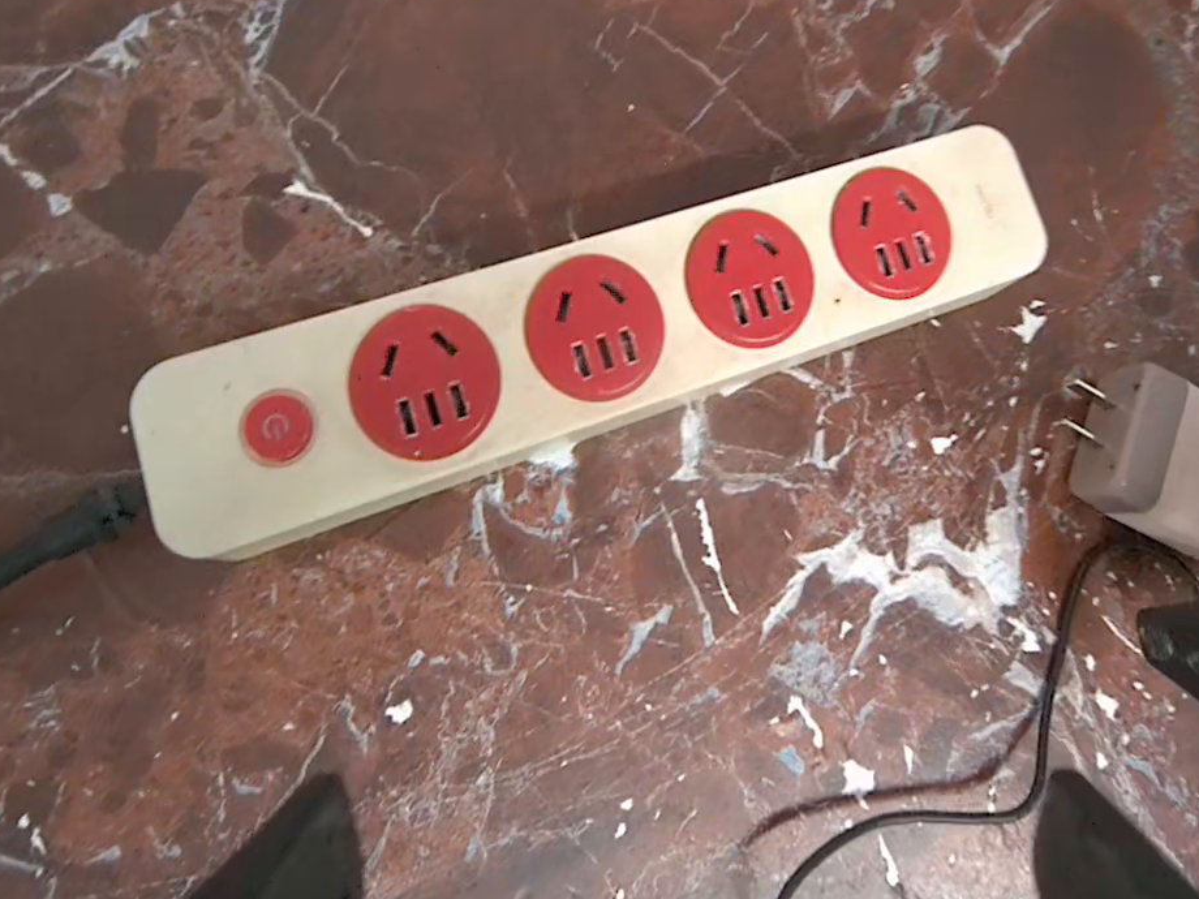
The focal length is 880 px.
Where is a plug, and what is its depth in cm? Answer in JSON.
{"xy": [1169, 464], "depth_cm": 25.7}
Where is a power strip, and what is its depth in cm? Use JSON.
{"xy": [300, 426], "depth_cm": 21.1}
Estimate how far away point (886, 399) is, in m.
0.274
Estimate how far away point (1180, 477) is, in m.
0.257
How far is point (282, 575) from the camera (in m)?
0.231
